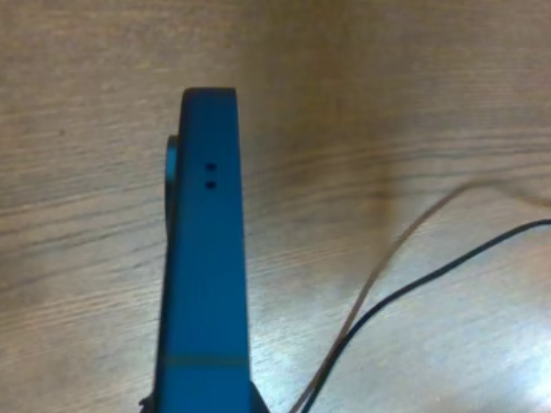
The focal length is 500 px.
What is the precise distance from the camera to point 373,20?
0.245 m

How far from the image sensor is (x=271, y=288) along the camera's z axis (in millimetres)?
256

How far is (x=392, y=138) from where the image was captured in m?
0.276

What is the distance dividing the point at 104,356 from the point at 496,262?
294mm

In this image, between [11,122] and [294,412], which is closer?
[11,122]

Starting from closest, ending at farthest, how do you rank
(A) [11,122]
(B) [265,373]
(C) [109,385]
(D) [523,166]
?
(A) [11,122] → (C) [109,385] → (B) [265,373] → (D) [523,166]

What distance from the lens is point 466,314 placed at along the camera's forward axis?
384mm

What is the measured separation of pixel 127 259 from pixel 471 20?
22.2 centimetres

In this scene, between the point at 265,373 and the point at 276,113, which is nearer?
the point at 276,113

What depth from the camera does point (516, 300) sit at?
16.73 inches

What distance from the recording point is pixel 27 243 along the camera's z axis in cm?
17.4

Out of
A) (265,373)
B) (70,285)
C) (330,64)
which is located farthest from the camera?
(265,373)

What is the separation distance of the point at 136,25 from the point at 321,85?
0.302ft

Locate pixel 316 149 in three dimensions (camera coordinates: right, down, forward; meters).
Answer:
(0.019, -0.027, 0.247)

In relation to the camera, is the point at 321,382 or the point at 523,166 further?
the point at 523,166

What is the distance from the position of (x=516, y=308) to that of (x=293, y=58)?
31.6 centimetres

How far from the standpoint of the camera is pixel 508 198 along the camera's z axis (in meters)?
0.368

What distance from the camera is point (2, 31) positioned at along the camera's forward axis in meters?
0.152

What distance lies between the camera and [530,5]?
1.034ft

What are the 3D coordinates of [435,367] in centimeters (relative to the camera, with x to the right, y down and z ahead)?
(11.7, 11.9, 38.2)

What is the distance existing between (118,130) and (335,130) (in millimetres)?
109

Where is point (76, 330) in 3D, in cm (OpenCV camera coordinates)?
(-8.2, 5.1, 19.6)
